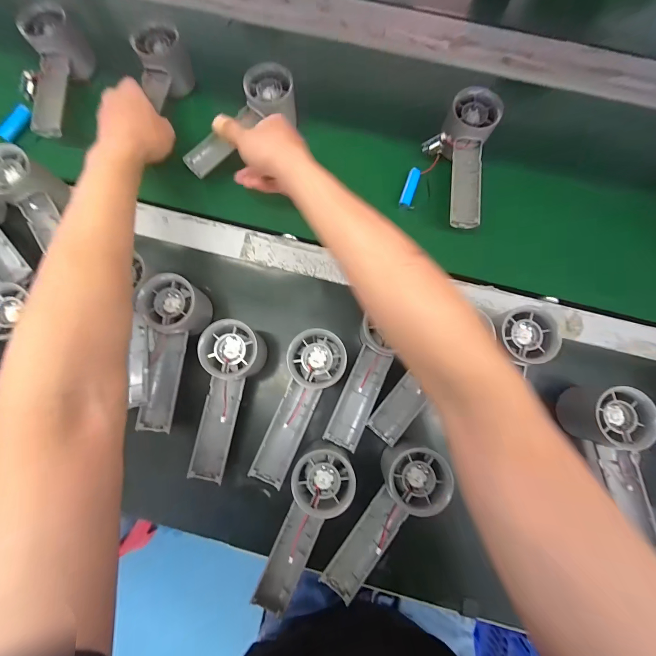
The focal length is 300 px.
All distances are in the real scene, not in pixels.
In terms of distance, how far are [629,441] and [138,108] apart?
56.5cm

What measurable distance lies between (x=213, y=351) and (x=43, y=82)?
412 millimetres

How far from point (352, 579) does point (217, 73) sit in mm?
640

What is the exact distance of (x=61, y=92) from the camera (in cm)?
37.5

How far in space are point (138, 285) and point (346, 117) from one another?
0.381 metres

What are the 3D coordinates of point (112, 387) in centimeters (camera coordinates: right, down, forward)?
(-16.0, 4.4, 22.1)

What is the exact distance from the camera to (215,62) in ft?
1.374

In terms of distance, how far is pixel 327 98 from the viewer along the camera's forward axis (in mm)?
443

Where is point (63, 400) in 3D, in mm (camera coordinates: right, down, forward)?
(-166, 46, 188)

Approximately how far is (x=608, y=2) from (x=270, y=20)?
73.0 centimetres

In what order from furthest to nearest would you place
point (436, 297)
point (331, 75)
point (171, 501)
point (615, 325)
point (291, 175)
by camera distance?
1. point (331, 75)
2. point (615, 325)
3. point (171, 501)
4. point (291, 175)
5. point (436, 297)

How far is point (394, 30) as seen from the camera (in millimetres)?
415

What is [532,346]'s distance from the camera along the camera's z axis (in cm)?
29.8

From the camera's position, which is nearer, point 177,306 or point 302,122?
point 177,306

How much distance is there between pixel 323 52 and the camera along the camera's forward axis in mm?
422

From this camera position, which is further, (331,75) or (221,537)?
(331,75)

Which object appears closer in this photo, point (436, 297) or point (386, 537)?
point (436, 297)

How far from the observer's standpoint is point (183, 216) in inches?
14.64

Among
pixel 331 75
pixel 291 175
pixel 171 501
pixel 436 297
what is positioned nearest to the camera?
pixel 436 297

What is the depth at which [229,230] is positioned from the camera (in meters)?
0.370

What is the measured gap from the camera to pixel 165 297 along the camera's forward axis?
31.2 cm

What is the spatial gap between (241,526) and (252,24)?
2.121 ft

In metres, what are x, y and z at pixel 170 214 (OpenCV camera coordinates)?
(-0.197, -0.142, 0.373)
